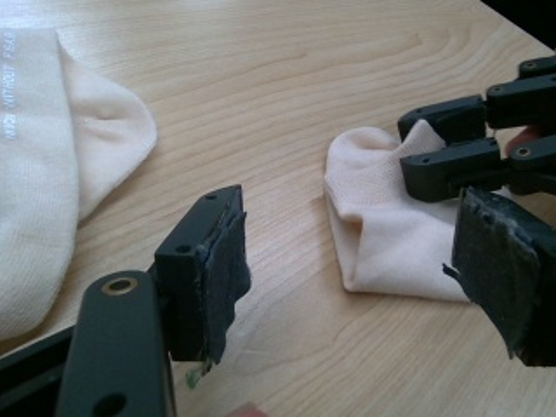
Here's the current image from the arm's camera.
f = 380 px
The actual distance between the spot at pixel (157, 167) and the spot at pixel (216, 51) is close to 95mm.
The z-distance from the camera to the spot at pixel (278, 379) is 114mm.
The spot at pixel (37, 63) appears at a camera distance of 140mm.
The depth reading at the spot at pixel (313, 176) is 172mm.
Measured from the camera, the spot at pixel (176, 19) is 222mm away.
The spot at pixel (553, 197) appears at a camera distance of 211mm.
